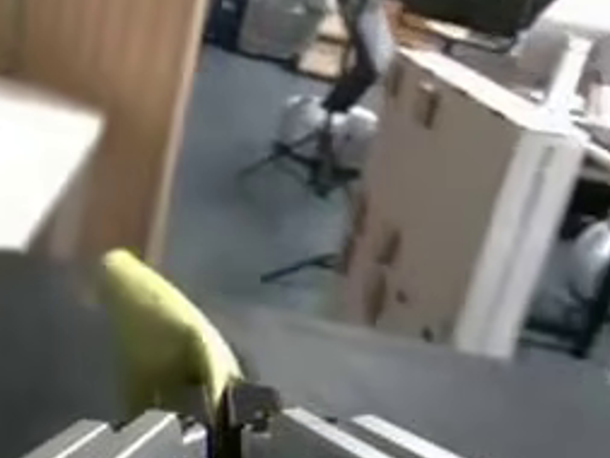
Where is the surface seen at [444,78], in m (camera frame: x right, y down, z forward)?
(0.268, -0.298, 1.614)

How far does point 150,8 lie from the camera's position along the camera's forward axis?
1117 millimetres

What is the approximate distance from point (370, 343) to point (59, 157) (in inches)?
19.29

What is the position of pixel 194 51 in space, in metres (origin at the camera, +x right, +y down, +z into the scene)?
(-0.157, -0.247, 1.088)

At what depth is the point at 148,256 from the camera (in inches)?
47.14

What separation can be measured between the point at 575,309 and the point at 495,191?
75.04 inches

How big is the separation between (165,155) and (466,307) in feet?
1.969

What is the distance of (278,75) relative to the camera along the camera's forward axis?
19.300 feet

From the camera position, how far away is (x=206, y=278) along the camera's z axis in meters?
2.602

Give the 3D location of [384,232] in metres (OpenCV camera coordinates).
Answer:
(0.169, 0.007, 1.821)

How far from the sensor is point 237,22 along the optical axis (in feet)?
21.969

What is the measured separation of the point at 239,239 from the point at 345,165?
3.972ft

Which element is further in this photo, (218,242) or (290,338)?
(218,242)

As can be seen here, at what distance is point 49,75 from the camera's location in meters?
1.327

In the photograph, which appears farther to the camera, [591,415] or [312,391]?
[591,415]

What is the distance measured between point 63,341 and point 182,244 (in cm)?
225.1

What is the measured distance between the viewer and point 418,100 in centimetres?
171.9

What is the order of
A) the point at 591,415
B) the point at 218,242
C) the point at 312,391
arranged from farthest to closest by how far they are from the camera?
1. the point at 218,242
2. the point at 591,415
3. the point at 312,391

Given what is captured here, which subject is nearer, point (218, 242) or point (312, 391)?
point (312, 391)

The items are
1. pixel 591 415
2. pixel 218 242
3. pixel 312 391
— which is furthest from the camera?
pixel 218 242

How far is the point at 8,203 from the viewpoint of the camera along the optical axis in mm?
789

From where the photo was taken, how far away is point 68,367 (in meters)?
0.534

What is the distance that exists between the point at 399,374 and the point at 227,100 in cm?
439.7
